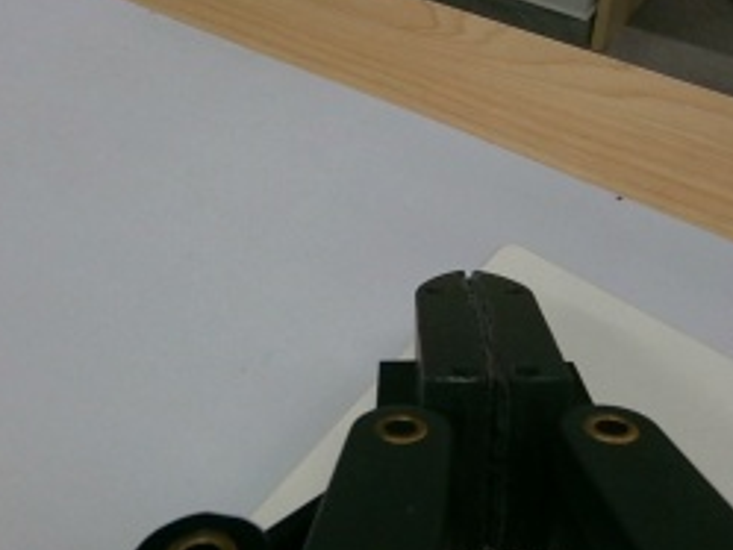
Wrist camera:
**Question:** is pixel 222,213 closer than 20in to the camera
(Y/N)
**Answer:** Y.

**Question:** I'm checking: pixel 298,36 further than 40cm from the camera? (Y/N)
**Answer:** N.

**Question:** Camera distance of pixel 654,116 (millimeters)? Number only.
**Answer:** 233

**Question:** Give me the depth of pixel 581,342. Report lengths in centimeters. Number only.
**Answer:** 12.3

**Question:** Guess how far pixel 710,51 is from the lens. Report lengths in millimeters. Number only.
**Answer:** 1271

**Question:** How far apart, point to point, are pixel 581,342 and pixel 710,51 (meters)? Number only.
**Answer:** 1.411

